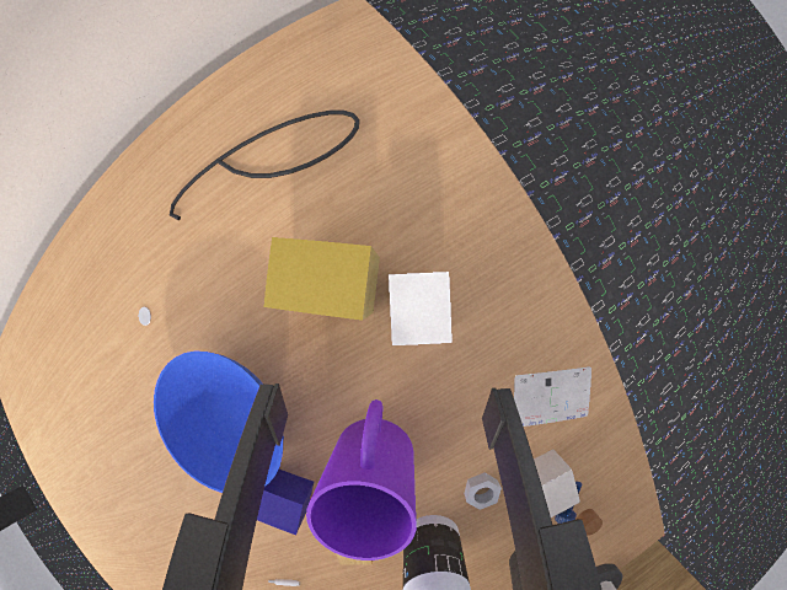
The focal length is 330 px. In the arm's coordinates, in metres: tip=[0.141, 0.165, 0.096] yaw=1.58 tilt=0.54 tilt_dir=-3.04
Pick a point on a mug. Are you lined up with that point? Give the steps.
Mug: pixel (365, 509)
Where the gripper would land: (395, 350)
Offset right in the image ≈ -0.021 m
Offset up in the image ≈ -0.139 m
Image right, in the arm's axes = (cos(yaw), sin(yaw)) = (cos(1.58), sin(1.58)) = (-0.009, 1.000)
Image up, in the arm's axes = (-sin(yaw), cos(yaw)) = (-1.000, -0.009)
Move = offset right * image right + offset up * image up = -0.021 * (-0.009, 1.000) + (-0.139) * (-1.000, -0.009) = (0.139, -0.020) m
New position = tip + move = (0.141, 0.165) + (0.139, -0.020) = (0.280, 0.145) m
Length of the move = sqrt(0.139^2 + (-0.020)^2) = 0.140 m
Lined up (within 0.02 m)? 0.140 >= 0.02, so no
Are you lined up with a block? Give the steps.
Block: pixel (419, 309)
Where the gripper would land: (395, 350)
Offset right in the image ≈ 0.018 m
Offset up in the image ≈ 0.041 m
Image right, in the arm's axes = (cos(yaw), sin(yaw)) = (cos(1.58), sin(1.58)) = (-0.009, 1.000)
Image up, in the arm's axes = (-sin(yaw), cos(yaw)) = (-1.000, -0.009)
Move = offset right * image right + offset up * image up = 0.018 * (-0.009, 1.000) + 0.041 * (-1.000, -0.009) = (-0.041, 0.018) m
New position = tip + move = (0.141, 0.165) + (-0.041, 0.018) = (0.100, 0.183) m
Length of the move = sqrt((-0.041)^2 + 0.018^2) = 0.045 m
Lined up (within 0.02 m)? 0.045 >= 0.02, so no
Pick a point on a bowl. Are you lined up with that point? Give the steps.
Bowl: pixel (205, 414)
Where the gripper would land: (395, 350)
Offset right in the image ≈ -0.200 m
Offset up in the image ≈ -0.081 m
Image right, in the arm's axes = (cos(yaw), sin(yaw)) = (cos(1.58), sin(1.58)) = (-0.009, 1.000)
Image up, in the arm's axes = (-sin(yaw), cos(yaw)) = (-1.000, -0.009)
Move = offset right * image right + offset up * image up = -0.200 * (-0.009, 1.000) + (-0.081) * (-1.000, -0.009) = (0.083, -0.199) m
New position = tip + move = (0.141, 0.165) + (0.083, -0.199) = (0.224, -0.034) m
Length of the move = sqrt(0.083^2 + (-0.199)^2) = 0.216 m
Lined up (within 0.02 m)? 0.216 >= 0.02, so no
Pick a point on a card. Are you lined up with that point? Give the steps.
Card: pixel (552, 396)
Where the gripper would land: (395, 350)
Offset right in the image ≈ 0.156 m
Offset up in the image ≈ -0.046 m
Image right, in the arm's axes = (cos(yaw), sin(yaw)) = (cos(1.58), sin(1.58)) = (-0.009, 1.000)
Image up, in the arm's axes = (-sin(yaw), cos(yaw)) = (-1.000, -0.009)
Move = offset right * image right + offset up * image up = 0.156 * (-0.009, 1.000) + (-0.046) * (-1.000, -0.009) = (0.045, 0.156) m
New position = tip + move = (0.141, 0.165) + (0.045, 0.156) = (0.186, 0.321) m
Length of the move = sqrt(0.045^2 + 0.156^2) = 0.162 m
Lined up (within 0.02 m)? 0.162 >= 0.02, so no
